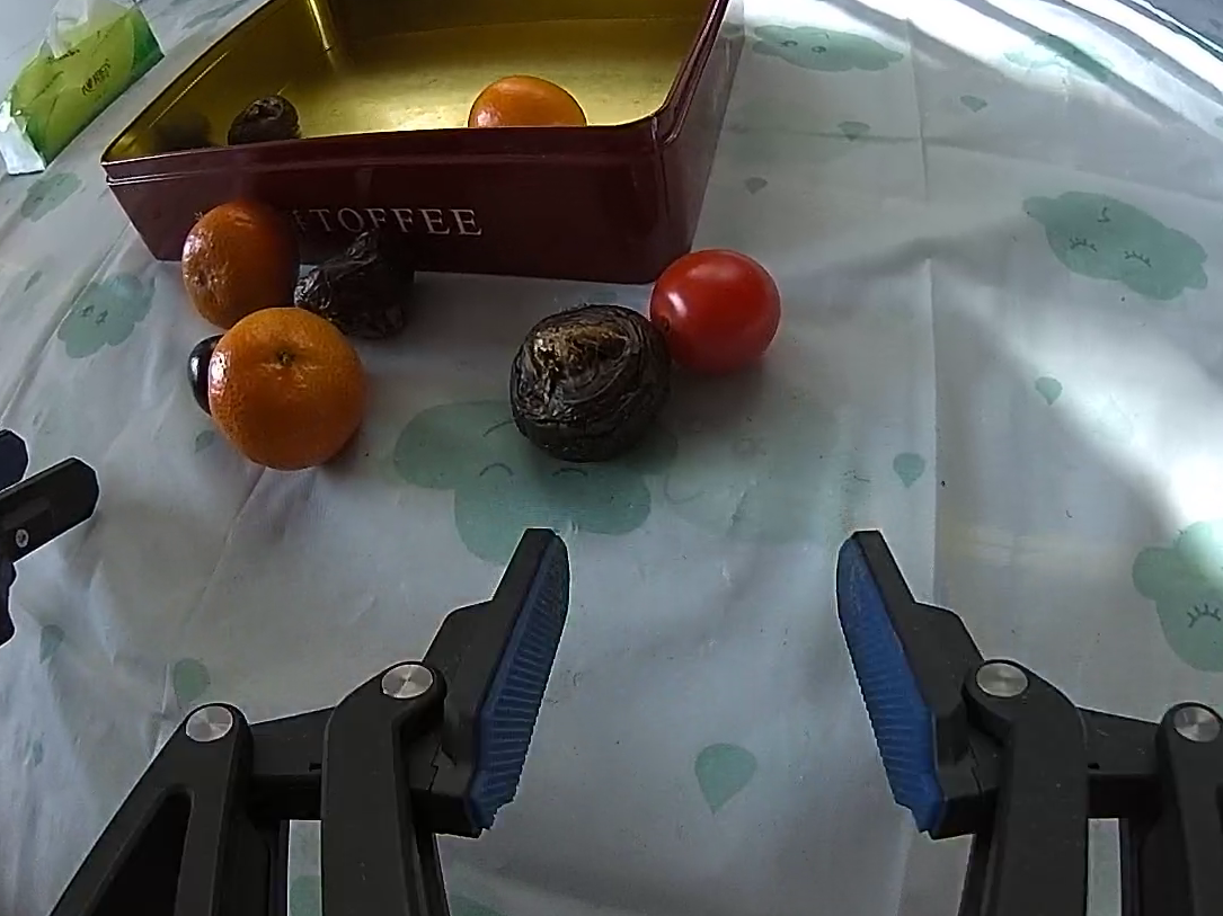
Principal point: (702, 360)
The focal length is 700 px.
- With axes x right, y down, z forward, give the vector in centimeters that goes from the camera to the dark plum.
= (-13.7, 0.1, 15.5)
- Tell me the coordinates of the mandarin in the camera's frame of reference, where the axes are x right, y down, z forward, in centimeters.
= (-5.5, -8.5, 20.4)
